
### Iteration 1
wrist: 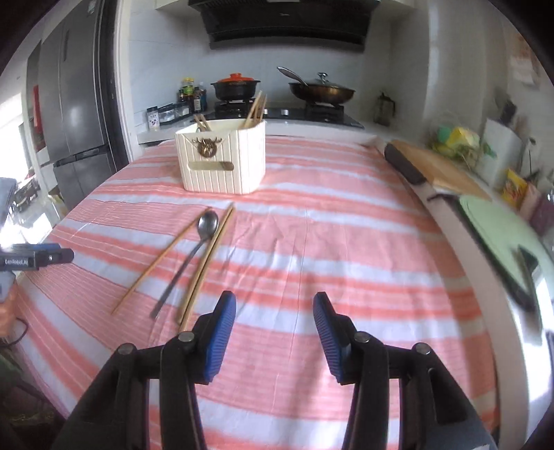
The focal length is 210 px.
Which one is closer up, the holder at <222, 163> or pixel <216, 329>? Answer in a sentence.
Looking at the holder at <222, 163> and pixel <216, 329>, the camera sits closer to pixel <216, 329>.
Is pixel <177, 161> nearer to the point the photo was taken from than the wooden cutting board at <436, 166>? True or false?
False.

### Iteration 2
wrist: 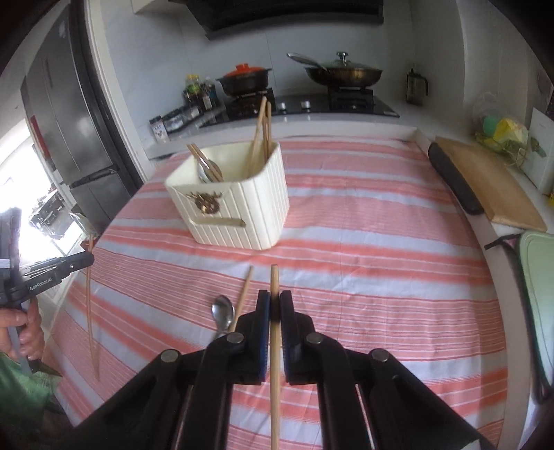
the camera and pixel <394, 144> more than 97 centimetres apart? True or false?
False.
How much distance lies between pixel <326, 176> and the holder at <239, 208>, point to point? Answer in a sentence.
The vector from pixel <326, 176> to the holder at <239, 208> has a length of 24.7 centimetres.
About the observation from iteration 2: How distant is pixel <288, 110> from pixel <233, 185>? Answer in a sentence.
Pixel <233, 185> and pixel <288, 110> sit about 58.2 centimetres from each other.

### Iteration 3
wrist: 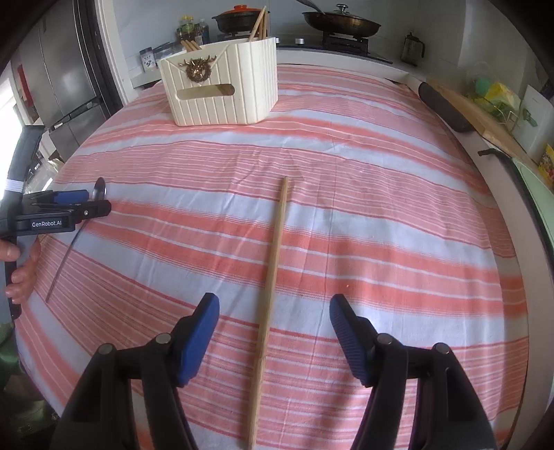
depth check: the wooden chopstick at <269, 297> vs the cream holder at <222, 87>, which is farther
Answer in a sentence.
As for the wooden chopstick at <269, 297> and the cream holder at <222, 87>, the farther away is the cream holder.
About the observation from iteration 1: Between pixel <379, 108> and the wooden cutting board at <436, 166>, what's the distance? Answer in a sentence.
The distance from pixel <379, 108> to the wooden cutting board at <436, 166> is 80.8 centimetres.
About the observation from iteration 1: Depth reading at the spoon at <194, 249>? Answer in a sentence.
The camera sees the spoon at <194, 249> at a depth of 28.2 centimetres.
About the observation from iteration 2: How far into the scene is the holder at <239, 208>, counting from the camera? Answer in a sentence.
The camera sees the holder at <239, 208> at a depth of 26.7 centimetres.
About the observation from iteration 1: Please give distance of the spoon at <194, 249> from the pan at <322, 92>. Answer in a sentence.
Taking depth into account, the spoon at <194, 249> and the pan at <322, 92> are 84.6 centimetres apart.
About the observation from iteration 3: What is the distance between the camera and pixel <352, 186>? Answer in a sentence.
The distance between the lens and pixel <352, 186> is 19.8 centimetres.
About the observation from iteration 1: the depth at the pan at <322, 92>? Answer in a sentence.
The pan at <322, 92> has a depth from the camera of 73.1 centimetres.
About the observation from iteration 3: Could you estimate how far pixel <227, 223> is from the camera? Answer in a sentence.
Looking through the camera, pixel <227, 223> is about 18.0 centimetres away.
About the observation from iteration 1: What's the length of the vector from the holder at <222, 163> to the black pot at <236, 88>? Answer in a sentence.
The distance of the holder at <222, 163> from the black pot at <236, 88> is about 73.4 centimetres.
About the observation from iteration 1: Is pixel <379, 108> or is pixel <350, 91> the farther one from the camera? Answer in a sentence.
Depth comparison of pixel <379, 108> and pixel <350, 91>: the farther is pixel <379, 108>.
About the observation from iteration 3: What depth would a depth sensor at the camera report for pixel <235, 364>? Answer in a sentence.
Pixel <235, 364> appears at a camera distance of 12.0 centimetres.
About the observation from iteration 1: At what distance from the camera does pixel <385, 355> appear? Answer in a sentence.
The distance from the camera to pixel <385, 355> is 6.2 centimetres.
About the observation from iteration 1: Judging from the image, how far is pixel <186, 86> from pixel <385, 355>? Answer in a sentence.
The vector from pixel <186, 86> to pixel <385, 355> has a length of 141.9 centimetres.
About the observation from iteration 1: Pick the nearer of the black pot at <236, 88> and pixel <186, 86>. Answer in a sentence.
Measured from the camera, the closer of the black pot at <236, 88> and pixel <186, 86> is the black pot at <236, 88>.
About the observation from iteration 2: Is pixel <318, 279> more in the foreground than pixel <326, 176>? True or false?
True.
